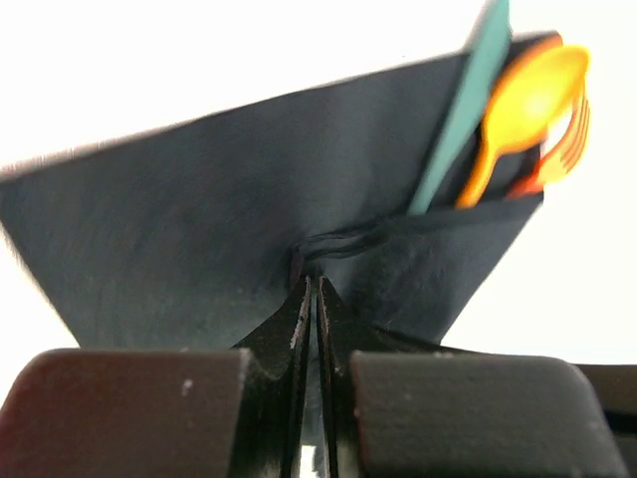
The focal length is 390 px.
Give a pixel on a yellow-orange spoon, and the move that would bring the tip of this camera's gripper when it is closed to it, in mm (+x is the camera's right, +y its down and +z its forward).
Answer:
[528,100], offset (82, -71, -4)

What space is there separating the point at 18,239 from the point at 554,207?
0.229 meters

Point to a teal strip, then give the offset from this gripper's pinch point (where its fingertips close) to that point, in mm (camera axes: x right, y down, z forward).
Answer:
(463, 110), offset (56, -66, -7)

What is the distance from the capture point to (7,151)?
0.304 ft

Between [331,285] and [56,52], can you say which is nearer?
[56,52]

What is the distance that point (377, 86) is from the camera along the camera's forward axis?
0.416 feet

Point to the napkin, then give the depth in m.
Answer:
(199, 229), 0.123 m

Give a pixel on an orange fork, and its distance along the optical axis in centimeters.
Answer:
(569, 149), 17.7 centimeters

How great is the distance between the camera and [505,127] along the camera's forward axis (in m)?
0.150

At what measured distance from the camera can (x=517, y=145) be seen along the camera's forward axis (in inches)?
6.18

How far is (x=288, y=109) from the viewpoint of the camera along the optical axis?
118mm

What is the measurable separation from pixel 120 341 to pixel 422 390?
12.3cm

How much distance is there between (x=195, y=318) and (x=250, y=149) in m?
0.062

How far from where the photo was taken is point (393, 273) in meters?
0.166

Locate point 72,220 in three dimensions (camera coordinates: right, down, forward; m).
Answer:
(-0.067, -0.006, 0.105)

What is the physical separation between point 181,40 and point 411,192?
95 millimetres

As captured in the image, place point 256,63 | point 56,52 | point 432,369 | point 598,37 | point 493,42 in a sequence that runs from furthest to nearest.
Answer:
point 598,37 → point 493,42 → point 256,63 → point 56,52 → point 432,369

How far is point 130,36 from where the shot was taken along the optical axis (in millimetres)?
94

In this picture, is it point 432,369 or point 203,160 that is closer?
point 432,369

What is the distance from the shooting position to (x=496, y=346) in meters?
0.241

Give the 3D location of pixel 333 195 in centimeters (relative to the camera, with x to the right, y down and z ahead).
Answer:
(0.5, -1.6, 13.9)
